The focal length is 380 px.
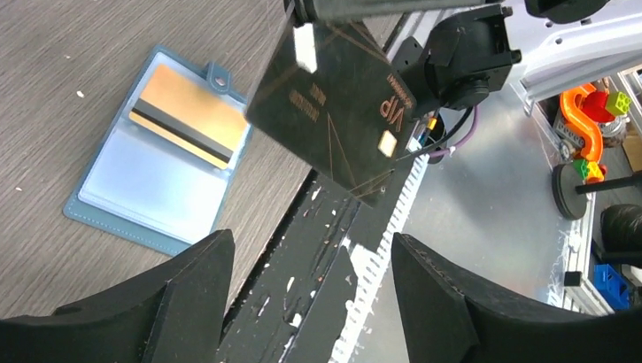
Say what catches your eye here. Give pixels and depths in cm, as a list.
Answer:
- card holder (133,186): 28.1 cm
- tan card (194,111): 31.9 cm
- table (23,57): 26.6 cm
- black card (333,111): 13.1 cm

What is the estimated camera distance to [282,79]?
0.112 metres

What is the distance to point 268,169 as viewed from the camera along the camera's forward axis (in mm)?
366

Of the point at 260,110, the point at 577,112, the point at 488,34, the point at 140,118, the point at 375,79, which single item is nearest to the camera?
the point at 260,110

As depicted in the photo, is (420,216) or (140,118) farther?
(420,216)

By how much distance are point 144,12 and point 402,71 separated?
0.290 metres

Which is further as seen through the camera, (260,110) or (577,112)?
(577,112)

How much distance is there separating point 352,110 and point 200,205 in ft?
0.677

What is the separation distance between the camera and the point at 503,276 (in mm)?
560

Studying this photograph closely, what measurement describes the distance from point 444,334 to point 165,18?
34.8 cm

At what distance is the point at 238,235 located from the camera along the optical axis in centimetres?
33.4

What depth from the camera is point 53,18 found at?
0.283 metres

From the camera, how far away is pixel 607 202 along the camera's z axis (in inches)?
120.64

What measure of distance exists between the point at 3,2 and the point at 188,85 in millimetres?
132

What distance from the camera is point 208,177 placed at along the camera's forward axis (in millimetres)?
317

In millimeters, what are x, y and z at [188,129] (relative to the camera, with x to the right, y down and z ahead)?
(-109, -42, 313)

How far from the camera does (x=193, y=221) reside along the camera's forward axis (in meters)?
0.302

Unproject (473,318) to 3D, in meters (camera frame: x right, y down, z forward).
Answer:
(0.029, 0.026, 0.072)
